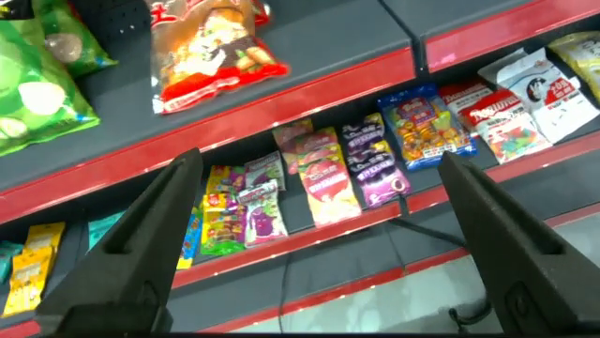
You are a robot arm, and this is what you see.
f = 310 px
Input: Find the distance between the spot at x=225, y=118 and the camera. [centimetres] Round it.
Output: Somewhere near 39 centimeters.
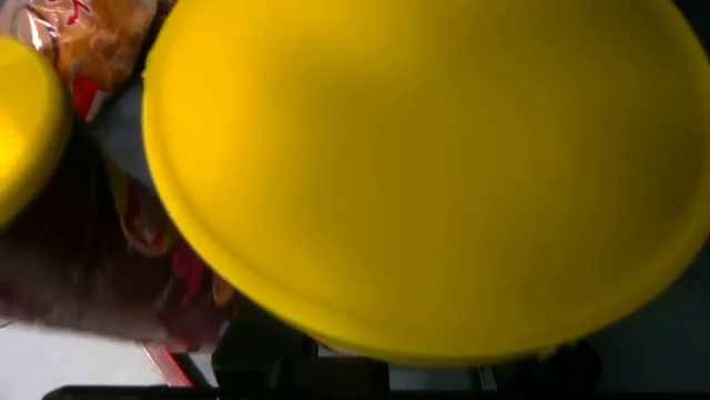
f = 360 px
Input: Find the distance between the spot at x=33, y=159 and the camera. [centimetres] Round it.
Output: Somewhere near 7 centimeters.
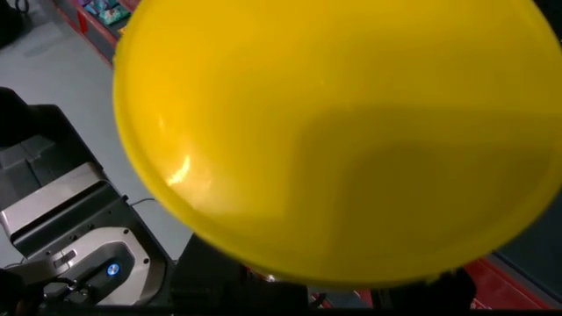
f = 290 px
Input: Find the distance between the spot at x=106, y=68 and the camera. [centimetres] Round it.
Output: Somewhere near 178 centimeters.
